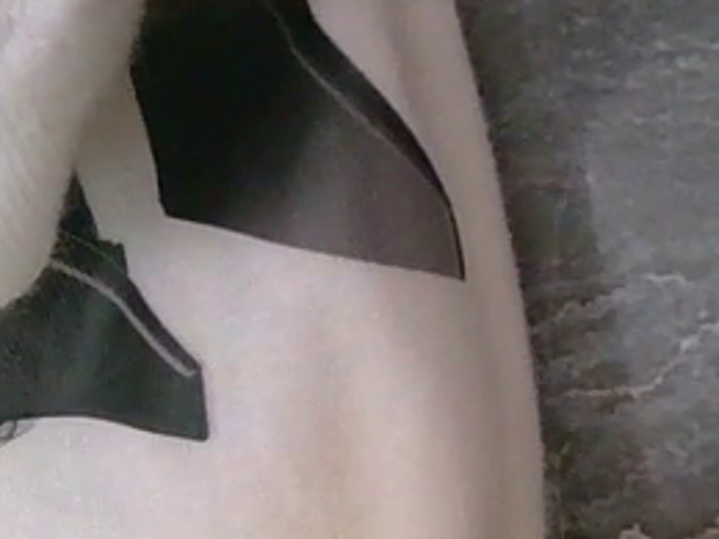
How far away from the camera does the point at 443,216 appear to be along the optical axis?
0.09 metres

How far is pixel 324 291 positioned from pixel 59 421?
0.03 m

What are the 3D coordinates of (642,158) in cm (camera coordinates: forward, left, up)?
(8.6, -2.3, 0.9)

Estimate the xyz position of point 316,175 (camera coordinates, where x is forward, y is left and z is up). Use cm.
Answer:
(9.3, 0.3, 0.8)

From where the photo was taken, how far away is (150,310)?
10.2cm

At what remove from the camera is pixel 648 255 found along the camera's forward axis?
8.6cm

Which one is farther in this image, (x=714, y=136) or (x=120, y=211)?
(x=120, y=211)

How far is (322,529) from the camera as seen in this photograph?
9.4 cm

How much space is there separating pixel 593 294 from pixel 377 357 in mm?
19

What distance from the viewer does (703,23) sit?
8.2 centimetres

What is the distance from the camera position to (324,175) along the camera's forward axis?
3.63 inches

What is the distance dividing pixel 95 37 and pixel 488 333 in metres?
0.04

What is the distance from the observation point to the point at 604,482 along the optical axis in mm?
91

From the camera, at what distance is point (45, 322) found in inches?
4.16

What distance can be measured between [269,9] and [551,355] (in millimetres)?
38

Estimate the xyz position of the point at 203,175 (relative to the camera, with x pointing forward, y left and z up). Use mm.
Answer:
(98, 14, 8)

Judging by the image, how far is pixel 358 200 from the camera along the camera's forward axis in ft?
0.30
